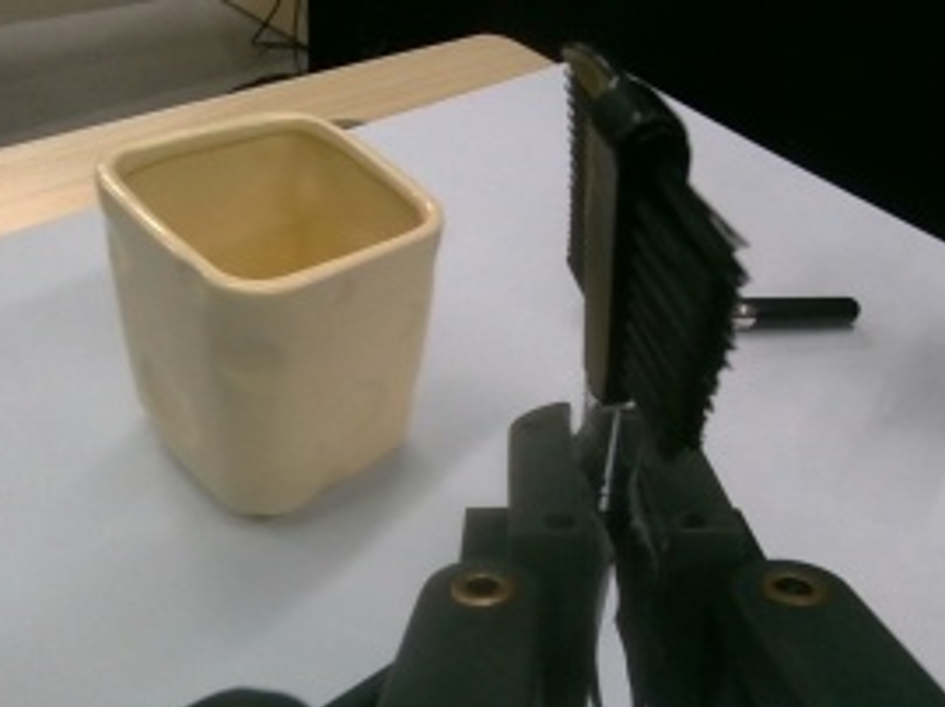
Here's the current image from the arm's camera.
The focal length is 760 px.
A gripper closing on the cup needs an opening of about 9.7 cm.
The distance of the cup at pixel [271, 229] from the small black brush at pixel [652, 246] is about 23.6 cm.
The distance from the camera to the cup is 27.9 cm.
